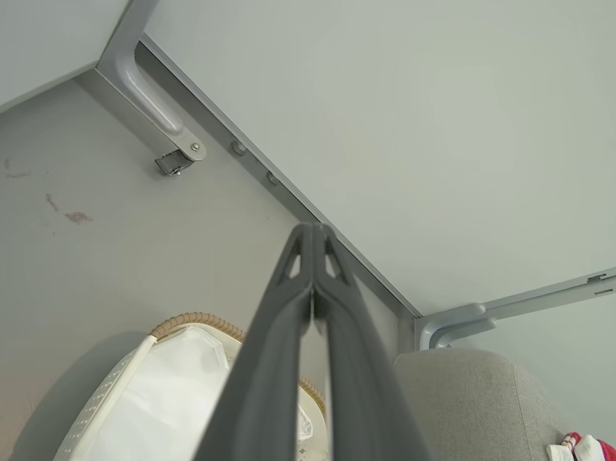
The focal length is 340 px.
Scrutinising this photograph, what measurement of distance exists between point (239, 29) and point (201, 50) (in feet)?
0.274

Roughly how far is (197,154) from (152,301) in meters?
0.252

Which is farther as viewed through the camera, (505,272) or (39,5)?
(505,272)

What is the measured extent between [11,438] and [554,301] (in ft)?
3.272

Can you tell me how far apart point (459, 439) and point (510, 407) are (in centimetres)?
9.3

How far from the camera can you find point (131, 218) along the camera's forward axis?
20.58 inches

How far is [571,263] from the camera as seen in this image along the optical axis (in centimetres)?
70.6

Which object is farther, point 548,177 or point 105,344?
point 548,177

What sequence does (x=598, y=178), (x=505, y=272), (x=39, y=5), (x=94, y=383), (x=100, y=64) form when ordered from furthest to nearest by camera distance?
1. (x=505, y=272)
2. (x=598, y=178)
3. (x=100, y=64)
4. (x=94, y=383)
5. (x=39, y=5)

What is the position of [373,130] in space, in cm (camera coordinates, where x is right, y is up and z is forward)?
(11.8, 18.0, 60.4)

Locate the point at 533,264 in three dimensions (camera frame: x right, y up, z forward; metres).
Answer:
(0.485, -0.073, 0.730)

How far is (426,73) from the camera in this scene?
1.701 feet

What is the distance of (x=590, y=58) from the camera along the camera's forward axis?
1.484 ft

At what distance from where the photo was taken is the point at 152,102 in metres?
0.518

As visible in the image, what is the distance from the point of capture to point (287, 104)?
0.605m

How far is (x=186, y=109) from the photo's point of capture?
2.278ft

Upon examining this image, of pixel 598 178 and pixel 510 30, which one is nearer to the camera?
pixel 510 30

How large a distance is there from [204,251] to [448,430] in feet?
1.595

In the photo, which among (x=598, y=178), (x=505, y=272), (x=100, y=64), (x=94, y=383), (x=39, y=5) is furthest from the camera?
(x=505, y=272)

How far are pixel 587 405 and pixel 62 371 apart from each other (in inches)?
54.28

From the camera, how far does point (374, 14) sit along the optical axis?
0.479 meters

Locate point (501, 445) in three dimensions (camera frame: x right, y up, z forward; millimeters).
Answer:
(272, -303, 478)

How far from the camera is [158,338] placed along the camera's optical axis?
13.75 inches
